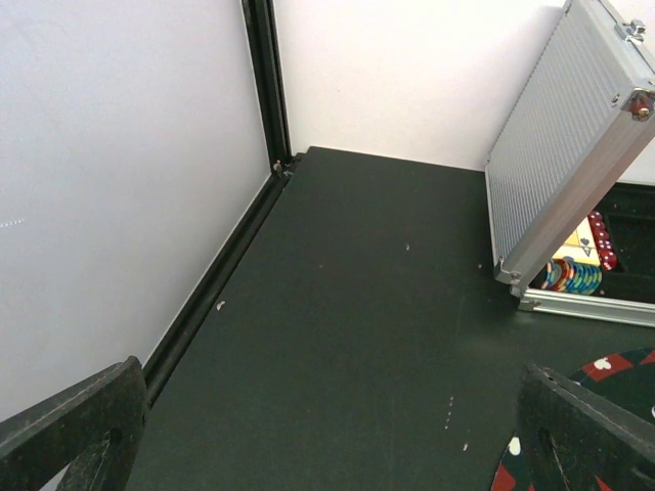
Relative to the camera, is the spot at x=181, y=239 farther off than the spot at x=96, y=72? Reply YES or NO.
YES
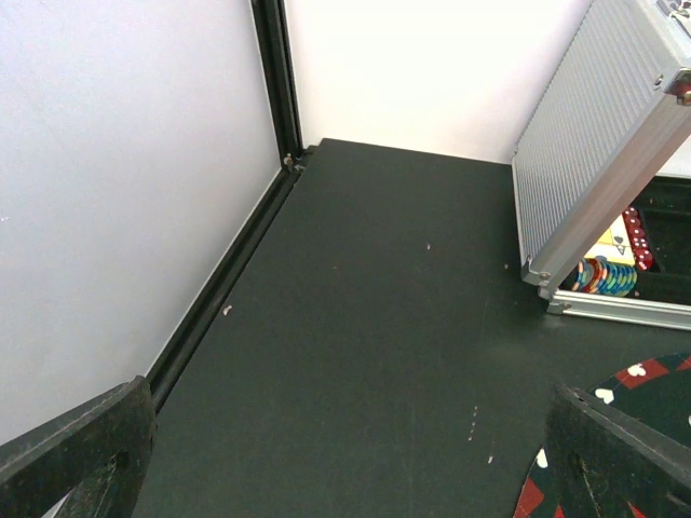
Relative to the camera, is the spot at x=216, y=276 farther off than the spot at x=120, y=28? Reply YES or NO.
YES
